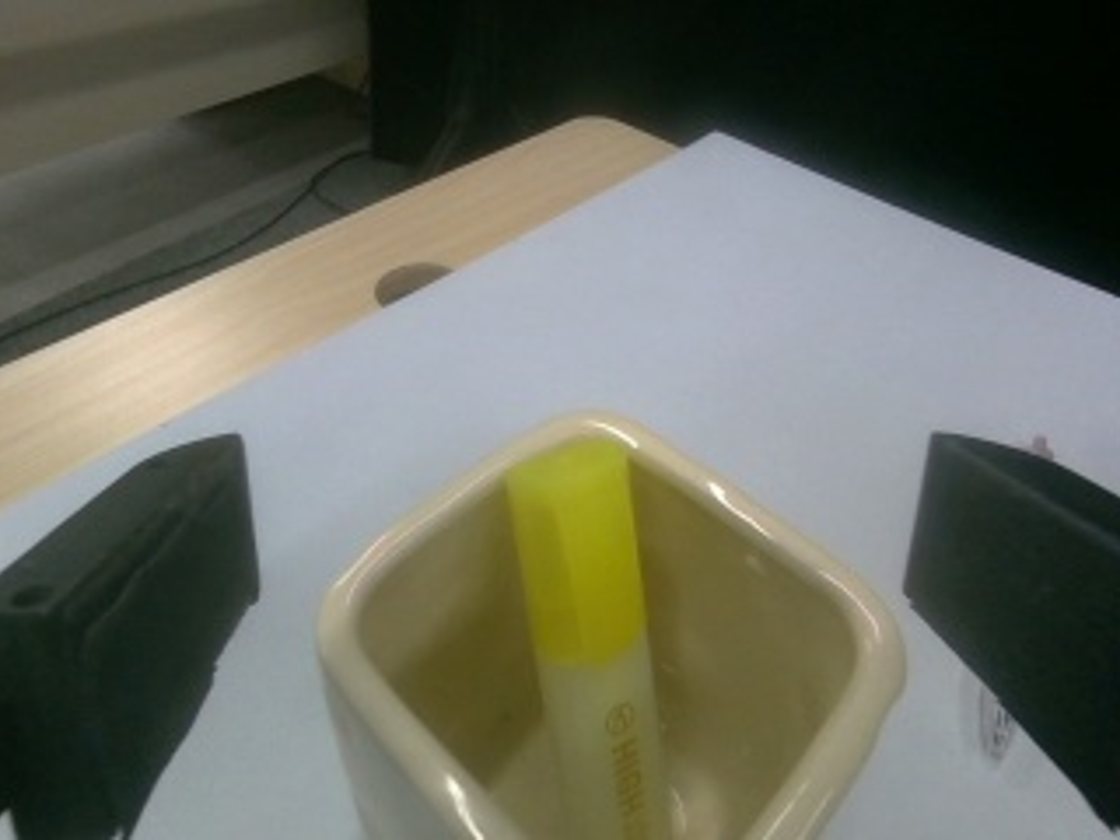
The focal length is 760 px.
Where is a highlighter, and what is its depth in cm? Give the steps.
Location: (572, 481)
Endpoints: (537, 649), (645, 636)
Apparent size = sqrt((645 - 537)^2 + (649 - 636)^2) = 109 px
Actual size: about 2.2 cm
Depth = focal length * actual size / apparent size = 760 * 2.2 / 109 = 15.3 cm
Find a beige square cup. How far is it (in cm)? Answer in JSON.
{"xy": [778, 649], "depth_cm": 15.2}
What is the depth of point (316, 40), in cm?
160.2
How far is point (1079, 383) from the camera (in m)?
0.35
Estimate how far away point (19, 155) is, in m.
1.25
